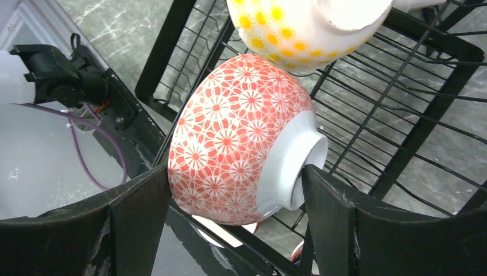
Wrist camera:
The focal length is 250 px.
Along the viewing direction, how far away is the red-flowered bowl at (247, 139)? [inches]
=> approx. 4.8 in
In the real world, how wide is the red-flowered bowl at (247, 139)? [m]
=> approx. 0.068 m
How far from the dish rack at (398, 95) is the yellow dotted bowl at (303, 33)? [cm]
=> approx. 30.1 cm
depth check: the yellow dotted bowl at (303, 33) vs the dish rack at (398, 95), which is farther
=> the dish rack
